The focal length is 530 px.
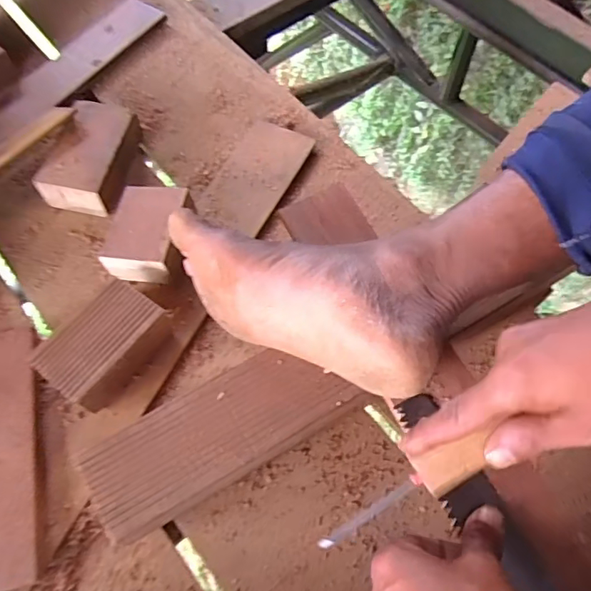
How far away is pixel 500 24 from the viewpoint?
0.94m

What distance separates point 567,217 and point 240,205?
32.1 cm

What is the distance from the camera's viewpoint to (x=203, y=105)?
2.094 ft

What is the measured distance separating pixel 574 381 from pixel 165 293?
0.38 meters

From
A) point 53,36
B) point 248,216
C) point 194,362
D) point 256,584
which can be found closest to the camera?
point 256,584

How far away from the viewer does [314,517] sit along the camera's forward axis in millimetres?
444

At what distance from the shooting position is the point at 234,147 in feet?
1.99

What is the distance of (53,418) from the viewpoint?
0.47m

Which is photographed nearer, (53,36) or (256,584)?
(256,584)

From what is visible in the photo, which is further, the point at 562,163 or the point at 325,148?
the point at 325,148

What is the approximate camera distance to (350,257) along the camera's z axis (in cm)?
37.7

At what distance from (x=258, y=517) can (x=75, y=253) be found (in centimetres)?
31.9

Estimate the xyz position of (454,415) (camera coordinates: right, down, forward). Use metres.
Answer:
(0.095, 0.072, 0.314)

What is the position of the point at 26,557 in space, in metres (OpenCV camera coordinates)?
(-0.210, 0.204, 0.410)

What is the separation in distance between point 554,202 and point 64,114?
0.48 meters

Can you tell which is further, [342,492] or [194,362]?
[194,362]

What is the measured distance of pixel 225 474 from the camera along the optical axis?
0.38m

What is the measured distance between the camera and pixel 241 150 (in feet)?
1.98

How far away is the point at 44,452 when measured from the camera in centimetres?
45.4

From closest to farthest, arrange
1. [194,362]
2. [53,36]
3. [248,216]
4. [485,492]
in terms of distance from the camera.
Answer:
[485,492] → [194,362] → [248,216] → [53,36]

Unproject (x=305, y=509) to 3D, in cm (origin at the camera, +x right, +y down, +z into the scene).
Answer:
(0.8, 18.2, 44.6)

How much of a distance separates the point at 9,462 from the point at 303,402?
0.25 m

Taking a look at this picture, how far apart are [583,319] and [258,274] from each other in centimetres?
20.7
